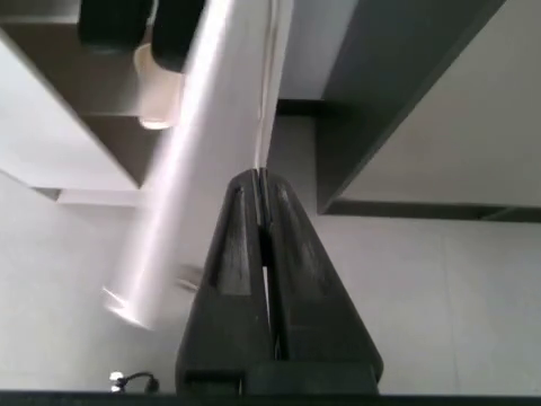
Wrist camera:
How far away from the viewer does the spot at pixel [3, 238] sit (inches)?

~37.3 inches.

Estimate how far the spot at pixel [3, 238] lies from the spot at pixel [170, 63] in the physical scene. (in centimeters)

~84.6 centimeters.

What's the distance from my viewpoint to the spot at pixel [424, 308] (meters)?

~0.957 meters.

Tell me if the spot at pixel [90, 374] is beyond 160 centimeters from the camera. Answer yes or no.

No.

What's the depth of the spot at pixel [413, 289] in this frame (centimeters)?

~96.7 centimeters.

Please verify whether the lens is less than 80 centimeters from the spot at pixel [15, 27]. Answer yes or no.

Yes.

